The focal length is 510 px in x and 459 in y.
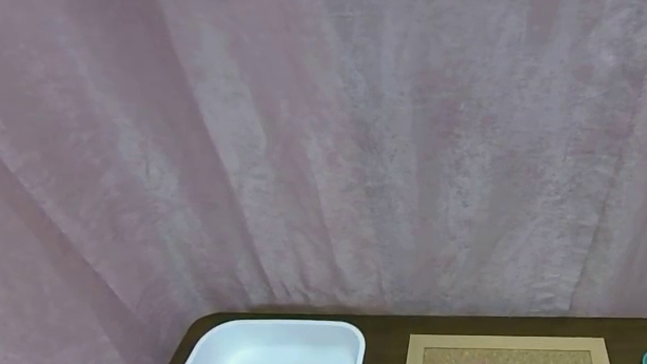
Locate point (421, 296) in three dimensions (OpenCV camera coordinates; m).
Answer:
(0.157, 0.207, 0.805)

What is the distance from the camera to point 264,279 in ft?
2.828

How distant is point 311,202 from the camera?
27.60 inches

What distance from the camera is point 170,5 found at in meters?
0.563

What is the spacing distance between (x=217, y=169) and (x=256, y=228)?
0.393ft

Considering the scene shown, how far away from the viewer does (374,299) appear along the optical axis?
836 mm

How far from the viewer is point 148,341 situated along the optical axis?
2.756 ft

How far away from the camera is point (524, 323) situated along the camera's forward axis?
76.9cm

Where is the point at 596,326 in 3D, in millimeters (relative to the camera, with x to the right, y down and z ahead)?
(430, 257, 729)

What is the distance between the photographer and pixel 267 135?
2.121 feet

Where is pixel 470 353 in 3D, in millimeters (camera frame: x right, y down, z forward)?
(219, 290, 733)

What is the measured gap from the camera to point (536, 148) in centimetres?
55.7

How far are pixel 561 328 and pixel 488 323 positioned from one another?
119 millimetres

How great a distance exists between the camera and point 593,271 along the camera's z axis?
0.678 m
